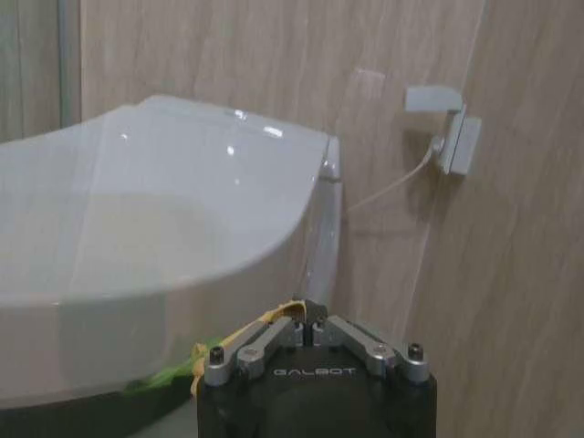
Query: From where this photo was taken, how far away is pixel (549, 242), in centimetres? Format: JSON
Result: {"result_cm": 33.1}
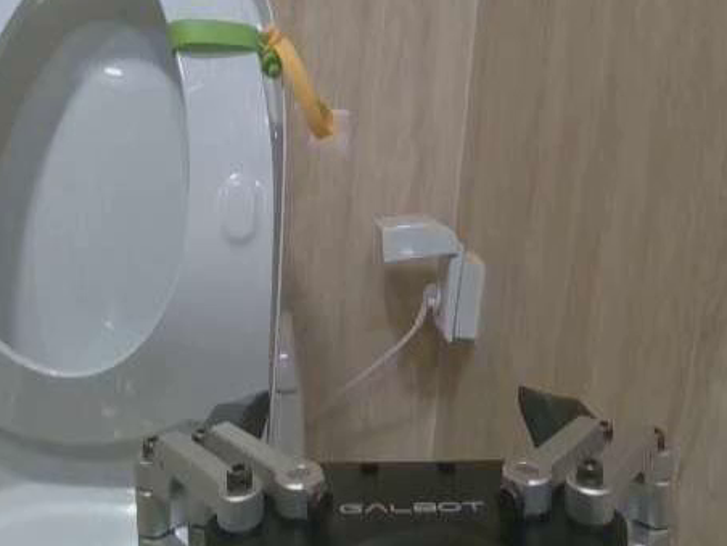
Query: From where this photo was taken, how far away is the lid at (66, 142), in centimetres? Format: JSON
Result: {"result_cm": 52.1}
